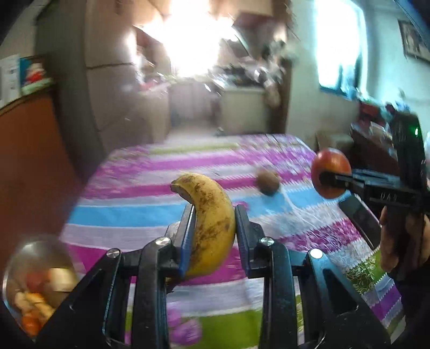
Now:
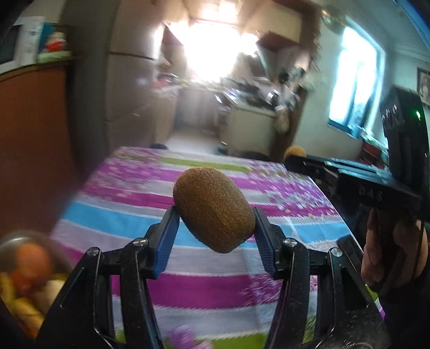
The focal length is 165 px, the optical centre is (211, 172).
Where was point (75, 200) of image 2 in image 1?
[76, 205]
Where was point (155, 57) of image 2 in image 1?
[134, 61]
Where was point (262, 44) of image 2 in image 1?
[238, 25]
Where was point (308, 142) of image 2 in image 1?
[304, 112]
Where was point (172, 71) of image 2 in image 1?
[158, 71]
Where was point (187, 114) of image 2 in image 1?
[181, 108]
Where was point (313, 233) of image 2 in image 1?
[309, 198]
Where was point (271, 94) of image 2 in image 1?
[257, 72]
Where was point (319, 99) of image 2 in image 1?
[305, 67]
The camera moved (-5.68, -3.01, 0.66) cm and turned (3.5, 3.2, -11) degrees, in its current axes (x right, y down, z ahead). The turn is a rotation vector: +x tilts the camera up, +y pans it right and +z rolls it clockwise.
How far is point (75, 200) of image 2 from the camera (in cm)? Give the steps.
Same point in image 1: (76, 205)
Lens distortion: too large to triangulate
Depth by eye: about 27.3 cm
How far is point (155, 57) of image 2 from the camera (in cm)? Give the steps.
Same point in image 1: (134, 61)
Lens distortion: too large to triangulate
Depth by eye: about 97.6 cm
